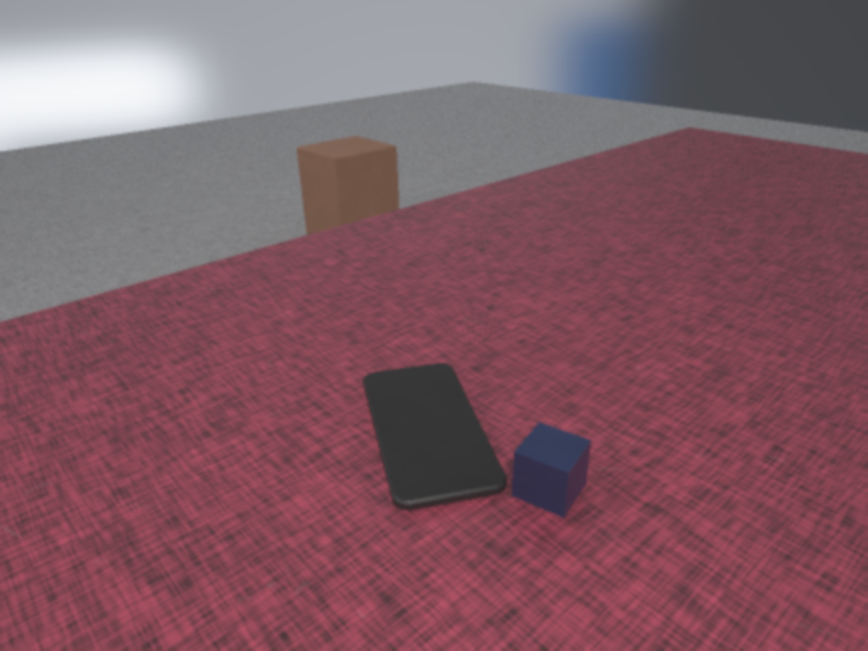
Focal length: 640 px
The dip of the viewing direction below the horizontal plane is 28°.
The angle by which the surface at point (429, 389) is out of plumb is 90°.
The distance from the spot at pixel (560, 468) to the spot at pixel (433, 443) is 92 millimeters.
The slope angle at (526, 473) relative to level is 90°.
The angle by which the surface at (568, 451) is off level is 1°.
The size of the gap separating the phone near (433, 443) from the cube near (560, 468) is 5 millimeters.
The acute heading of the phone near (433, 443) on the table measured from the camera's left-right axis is 77°.
